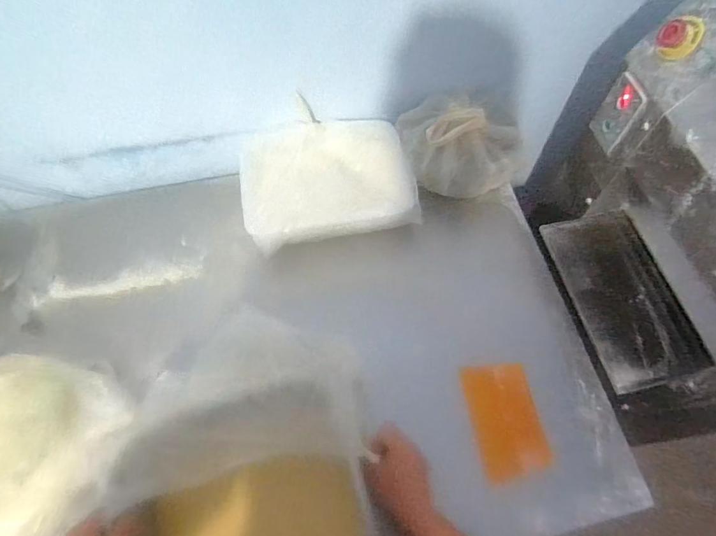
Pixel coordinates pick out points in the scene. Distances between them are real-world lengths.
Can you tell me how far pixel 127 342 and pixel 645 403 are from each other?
3.048ft

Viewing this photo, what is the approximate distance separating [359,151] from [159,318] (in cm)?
48.8

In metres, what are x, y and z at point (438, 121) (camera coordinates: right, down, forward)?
(0.148, -0.264, 0.773)

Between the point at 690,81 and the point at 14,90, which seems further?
the point at 14,90

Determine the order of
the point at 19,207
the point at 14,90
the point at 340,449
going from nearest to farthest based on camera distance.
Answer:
the point at 340,449 → the point at 14,90 → the point at 19,207

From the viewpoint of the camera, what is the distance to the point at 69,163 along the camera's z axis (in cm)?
86.7

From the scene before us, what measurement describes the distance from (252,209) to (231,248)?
0.105 m

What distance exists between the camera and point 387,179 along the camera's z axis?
0.827 meters

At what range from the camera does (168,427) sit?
1.876ft

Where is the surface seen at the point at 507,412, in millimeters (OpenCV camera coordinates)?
(249, 239, 706)

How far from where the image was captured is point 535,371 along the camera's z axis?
793 millimetres

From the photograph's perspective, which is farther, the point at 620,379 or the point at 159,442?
the point at 620,379

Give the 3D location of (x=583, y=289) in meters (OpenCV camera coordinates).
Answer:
(0.437, 0.041, 0.814)

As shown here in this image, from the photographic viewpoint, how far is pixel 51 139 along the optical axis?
2.759ft

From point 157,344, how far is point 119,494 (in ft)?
0.901

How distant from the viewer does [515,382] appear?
0.717 m

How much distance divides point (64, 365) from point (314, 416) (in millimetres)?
445

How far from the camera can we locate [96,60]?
2.688 feet

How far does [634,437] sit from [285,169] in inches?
32.97

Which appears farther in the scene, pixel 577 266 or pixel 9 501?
pixel 577 266

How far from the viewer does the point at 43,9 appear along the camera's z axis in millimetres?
770

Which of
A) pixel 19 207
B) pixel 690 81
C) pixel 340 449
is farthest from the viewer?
pixel 19 207

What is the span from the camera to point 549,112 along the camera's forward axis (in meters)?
1.002
